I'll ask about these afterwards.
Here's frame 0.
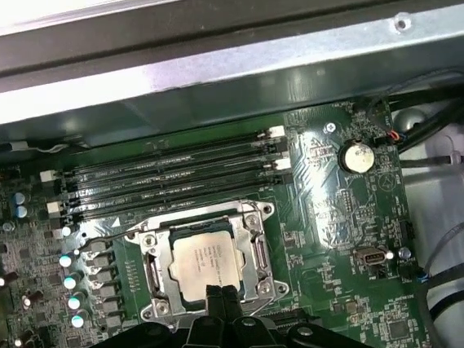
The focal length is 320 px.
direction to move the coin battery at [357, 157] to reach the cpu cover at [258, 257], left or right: left
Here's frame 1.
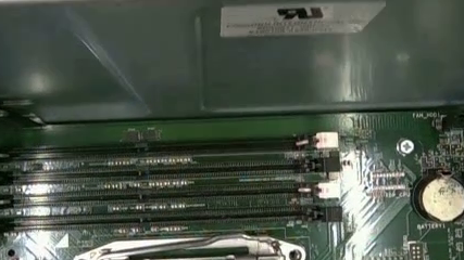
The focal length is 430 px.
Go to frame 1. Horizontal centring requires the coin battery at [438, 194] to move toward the left.
